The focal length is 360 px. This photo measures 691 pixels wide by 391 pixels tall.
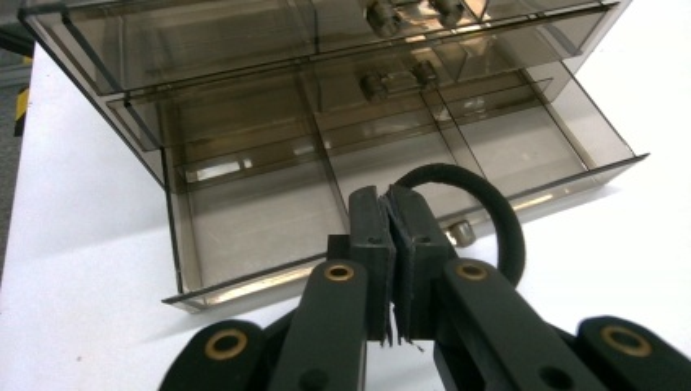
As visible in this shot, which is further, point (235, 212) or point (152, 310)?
point (235, 212)

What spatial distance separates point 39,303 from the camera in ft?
0.52

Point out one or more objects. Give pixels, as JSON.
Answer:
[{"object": "black hair tie", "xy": [488, 214]}, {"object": "smoky transparent drawer box", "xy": [245, 72]}]

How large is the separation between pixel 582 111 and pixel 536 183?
0.151 feet

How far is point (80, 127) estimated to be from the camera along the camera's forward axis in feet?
0.67

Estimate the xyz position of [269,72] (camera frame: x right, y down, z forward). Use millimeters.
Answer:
(-30, -48, 137)

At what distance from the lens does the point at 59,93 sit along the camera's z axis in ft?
0.70

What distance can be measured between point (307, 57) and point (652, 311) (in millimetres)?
197

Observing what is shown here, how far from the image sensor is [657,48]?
255 millimetres

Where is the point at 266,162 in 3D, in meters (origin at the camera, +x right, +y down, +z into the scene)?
(-0.044, -0.019, 0.194)

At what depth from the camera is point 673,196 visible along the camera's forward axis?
198 mm

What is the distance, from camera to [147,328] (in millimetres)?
155

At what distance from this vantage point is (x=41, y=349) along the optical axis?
14.9cm

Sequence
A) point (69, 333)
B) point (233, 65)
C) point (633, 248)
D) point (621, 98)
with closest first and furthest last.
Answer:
point (233, 65), point (69, 333), point (633, 248), point (621, 98)

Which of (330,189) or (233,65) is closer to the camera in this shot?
(233,65)

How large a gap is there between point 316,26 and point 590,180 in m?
0.15

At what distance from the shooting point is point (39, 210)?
0.583 feet

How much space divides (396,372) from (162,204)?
141 millimetres
